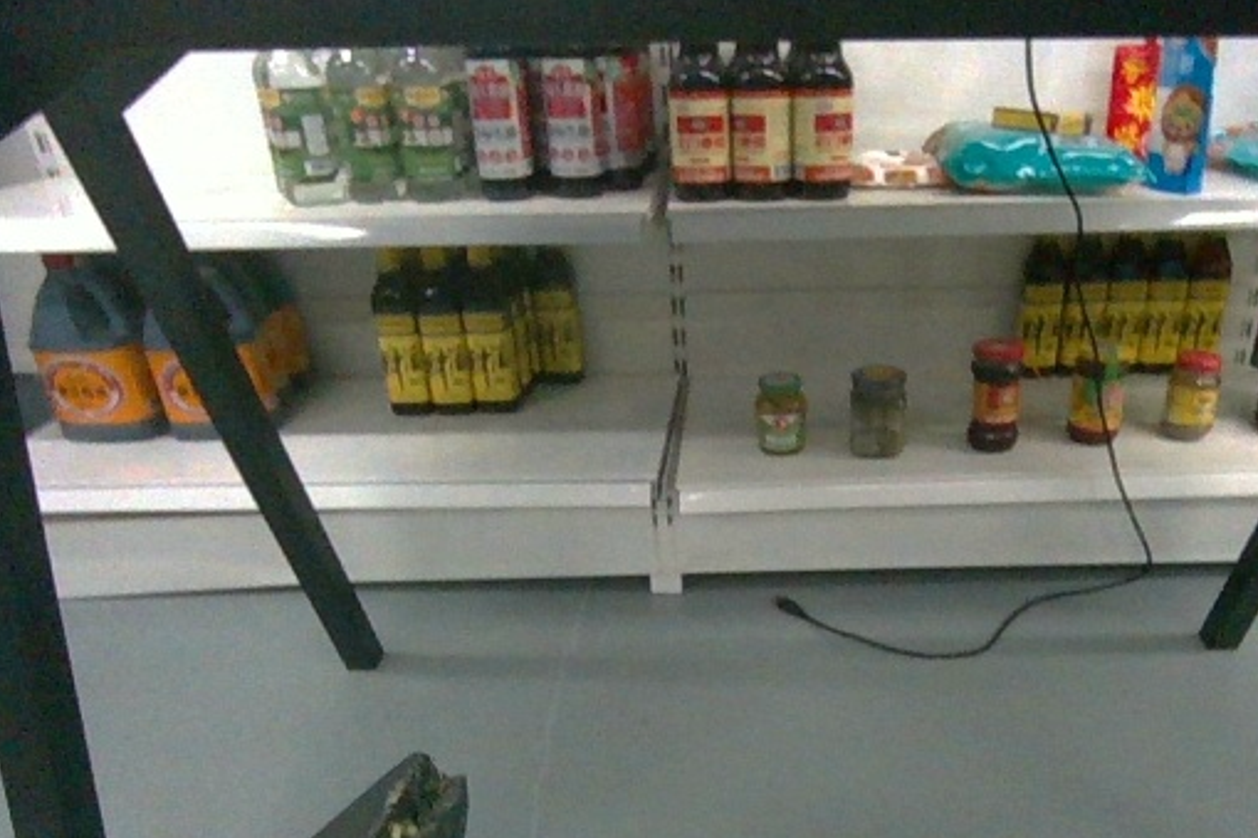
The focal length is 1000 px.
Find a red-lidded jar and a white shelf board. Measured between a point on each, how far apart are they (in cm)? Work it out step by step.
Red-lidded jar: pixel (997, 357), depth ≈ 124.5 cm
White shelf board: pixel (584, 446), depth ≈ 134.7 cm
Gap across the image ≈ 54.3 cm
Depth gap = 134.7 − 124.5 = 10.2 cm
Distance = √(gap across the image² + depth gap²) = √(54.3² + 10.2²) = 55.2 cm
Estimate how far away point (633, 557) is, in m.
1.305
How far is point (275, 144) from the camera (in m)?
1.149
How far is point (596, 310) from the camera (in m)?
1.540
